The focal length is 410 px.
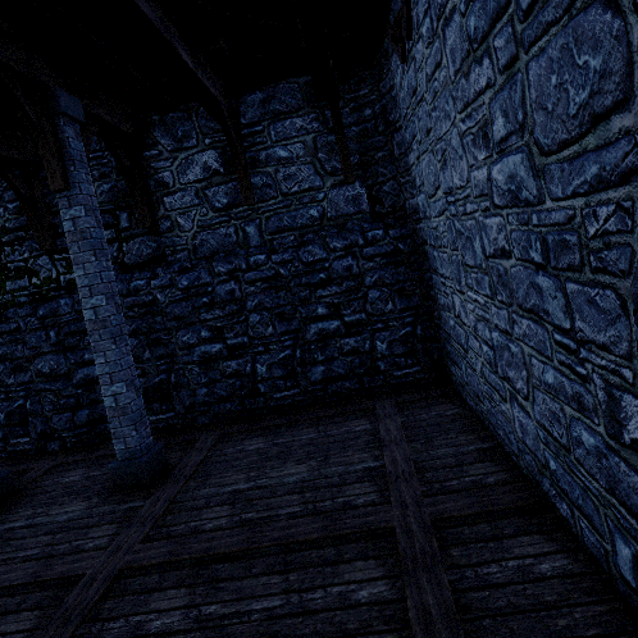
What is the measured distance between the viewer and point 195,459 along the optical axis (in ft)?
20.8

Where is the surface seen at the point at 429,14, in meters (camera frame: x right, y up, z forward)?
(1.13, 3.12, 3.93)

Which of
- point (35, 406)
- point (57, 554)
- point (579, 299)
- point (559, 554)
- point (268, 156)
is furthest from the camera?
point (35, 406)

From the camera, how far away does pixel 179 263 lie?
312 inches

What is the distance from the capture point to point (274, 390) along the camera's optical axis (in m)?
7.61

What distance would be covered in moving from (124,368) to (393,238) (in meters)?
4.81

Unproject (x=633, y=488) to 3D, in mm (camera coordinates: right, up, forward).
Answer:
(1752, -936, 2338)

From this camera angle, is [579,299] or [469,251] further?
[469,251]

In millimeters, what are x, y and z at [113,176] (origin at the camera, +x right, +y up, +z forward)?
(-4038, 2824, 7914)

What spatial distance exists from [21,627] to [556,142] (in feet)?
18.0

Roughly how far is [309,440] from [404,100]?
5.35 meters

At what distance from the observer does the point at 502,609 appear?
9.41 feet

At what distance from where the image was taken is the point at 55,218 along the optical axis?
8.14 m

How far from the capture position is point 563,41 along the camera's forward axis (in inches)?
77.3

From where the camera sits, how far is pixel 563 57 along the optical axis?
1.99 meters

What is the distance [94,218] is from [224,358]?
129 inches

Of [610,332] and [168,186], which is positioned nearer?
[610,332]

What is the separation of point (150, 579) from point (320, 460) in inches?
88.2

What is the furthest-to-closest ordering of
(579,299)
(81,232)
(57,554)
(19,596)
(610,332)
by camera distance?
1. (81,232)
2. (57,554)
3. (19,596)
4. (579,299)
5. (610,332)

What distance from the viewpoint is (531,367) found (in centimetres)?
343

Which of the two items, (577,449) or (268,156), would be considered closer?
(577,449)

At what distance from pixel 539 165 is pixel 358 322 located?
508 cm

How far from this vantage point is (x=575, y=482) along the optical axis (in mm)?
3084
